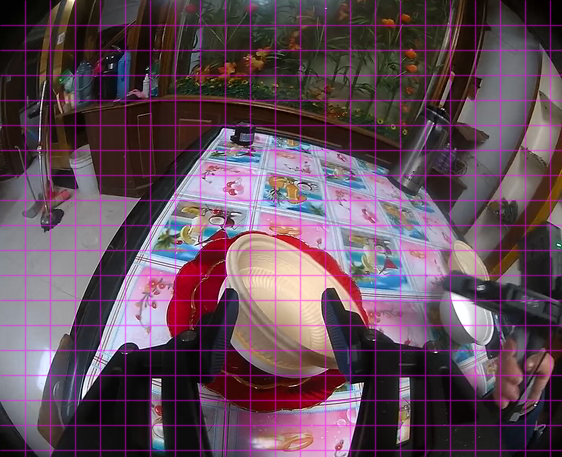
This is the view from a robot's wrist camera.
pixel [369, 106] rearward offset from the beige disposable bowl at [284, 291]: 100.0cm.
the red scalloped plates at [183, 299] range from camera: 19.2cm.
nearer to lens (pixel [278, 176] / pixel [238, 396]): Pixel [238, 396].
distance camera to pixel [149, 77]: 90.7cm.
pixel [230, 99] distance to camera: 108.5cm.
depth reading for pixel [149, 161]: 127.2cm.
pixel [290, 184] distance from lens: 45.8cm.
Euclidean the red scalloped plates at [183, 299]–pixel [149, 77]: 149.3cm.
